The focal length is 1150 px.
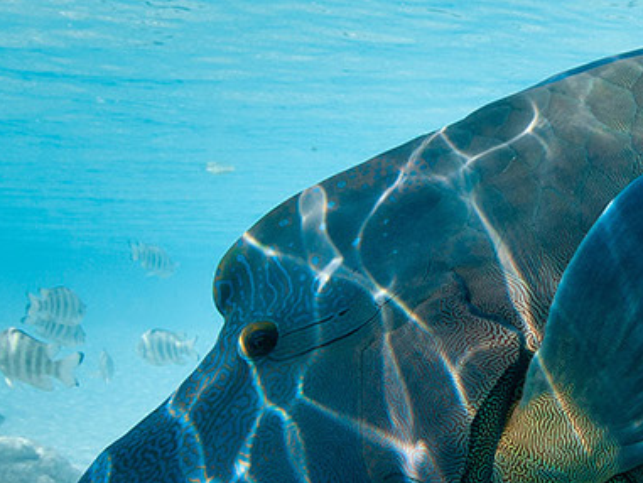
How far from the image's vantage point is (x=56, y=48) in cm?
2461

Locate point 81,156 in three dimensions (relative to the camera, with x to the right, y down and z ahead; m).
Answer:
(-7.04, -2.69, 39.58)

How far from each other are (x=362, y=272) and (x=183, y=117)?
30.3 meters

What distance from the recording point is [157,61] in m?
24.9

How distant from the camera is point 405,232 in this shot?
4.45 feet

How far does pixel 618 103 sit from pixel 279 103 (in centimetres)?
2730

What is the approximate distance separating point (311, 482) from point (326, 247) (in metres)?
0.29

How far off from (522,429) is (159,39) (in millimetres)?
22417

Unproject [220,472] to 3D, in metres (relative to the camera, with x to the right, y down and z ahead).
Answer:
(-0.10, 0.26, 1.35)

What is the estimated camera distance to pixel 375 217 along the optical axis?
141cm

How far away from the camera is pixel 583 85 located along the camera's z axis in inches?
55.4

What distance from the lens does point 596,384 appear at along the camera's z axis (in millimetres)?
1077

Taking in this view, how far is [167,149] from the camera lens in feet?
121

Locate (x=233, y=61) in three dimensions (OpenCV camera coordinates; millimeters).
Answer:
(-1450, -3613, 24342)

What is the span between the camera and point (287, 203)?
155 centimetres

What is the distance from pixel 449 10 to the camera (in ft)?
63.0
